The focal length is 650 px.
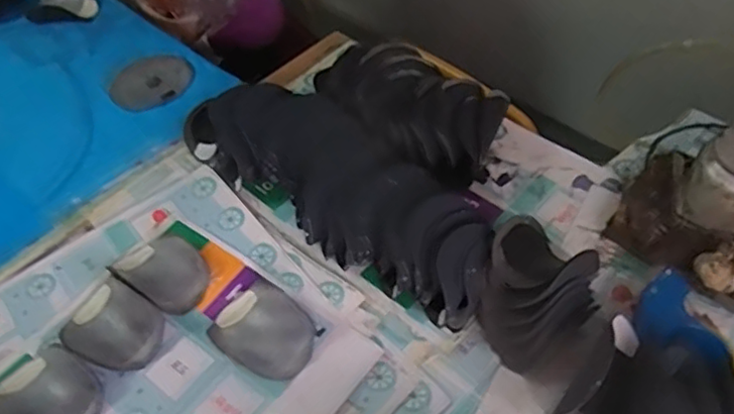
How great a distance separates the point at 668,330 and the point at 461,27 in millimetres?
1658

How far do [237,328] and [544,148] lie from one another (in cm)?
56.6

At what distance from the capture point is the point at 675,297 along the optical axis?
0.761 m

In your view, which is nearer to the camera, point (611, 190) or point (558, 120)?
point (611, 190)

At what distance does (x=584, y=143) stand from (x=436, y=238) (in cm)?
144.7

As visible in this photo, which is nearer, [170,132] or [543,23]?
[170,132]

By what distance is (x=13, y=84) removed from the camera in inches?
53.32

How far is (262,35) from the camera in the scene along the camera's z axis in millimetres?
1598

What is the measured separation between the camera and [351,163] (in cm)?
87.5

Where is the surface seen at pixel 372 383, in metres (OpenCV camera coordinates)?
(0.007, 0.213, 0.782)

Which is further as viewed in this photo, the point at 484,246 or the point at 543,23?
the point at 543,23

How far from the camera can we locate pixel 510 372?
783mm

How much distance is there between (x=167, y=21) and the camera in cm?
151.7

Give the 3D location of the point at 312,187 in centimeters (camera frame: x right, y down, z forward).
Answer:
(-7.4, -2.6, 86.8)

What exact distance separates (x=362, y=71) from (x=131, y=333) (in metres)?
0.516

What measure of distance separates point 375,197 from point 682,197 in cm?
40.5

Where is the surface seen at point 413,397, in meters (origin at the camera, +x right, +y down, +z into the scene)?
(0.056, 0.225, 0.767)

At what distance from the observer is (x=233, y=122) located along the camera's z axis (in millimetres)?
998

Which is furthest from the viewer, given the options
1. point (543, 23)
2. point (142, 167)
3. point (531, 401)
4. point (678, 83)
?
point (543, 23)

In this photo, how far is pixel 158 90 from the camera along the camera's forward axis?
3.900 ft

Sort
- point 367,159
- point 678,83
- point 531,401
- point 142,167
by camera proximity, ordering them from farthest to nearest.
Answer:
1. point 678,83
2. point 142,167
3. point 367,159
4. point 531,401

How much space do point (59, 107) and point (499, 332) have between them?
991 mm

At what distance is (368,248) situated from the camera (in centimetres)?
82.3
